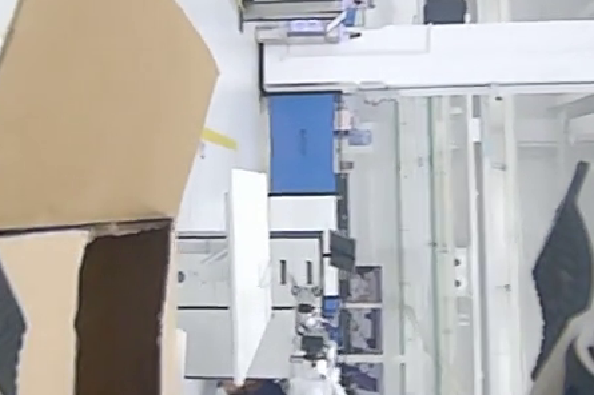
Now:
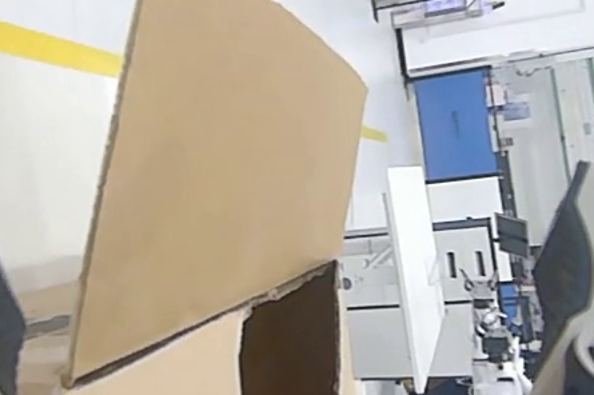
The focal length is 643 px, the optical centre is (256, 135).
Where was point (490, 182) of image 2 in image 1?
[328, 200]
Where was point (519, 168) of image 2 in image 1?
[356, 191]
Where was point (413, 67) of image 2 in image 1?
[270, 82]
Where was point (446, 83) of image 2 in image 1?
[299, 101]
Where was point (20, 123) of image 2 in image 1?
out of view
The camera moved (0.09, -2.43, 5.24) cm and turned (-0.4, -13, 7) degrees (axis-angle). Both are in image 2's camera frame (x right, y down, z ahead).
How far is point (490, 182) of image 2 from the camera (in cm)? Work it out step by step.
Same point in image 1: (328, 200)
Lens distortion: small
With the camera's turn undone = (328, 200) rotated by (0.4, 13, -7) degrees = (490, 180)
Disparity in y = 180 - 182 = -2 px, too small to triangulate
Depth ≈ 658.1 cm
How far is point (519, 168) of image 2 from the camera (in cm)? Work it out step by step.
Same point in image 1: (356, 191)
Lens distortion: small
With the camera's turn undone = (356, 191) rotated by (0.4, 13, -7) degrees = (520, 167)
Disparity in x = 520 - 519 = 1 px, too small to triangulate
Depth ≈ 683.1 cm
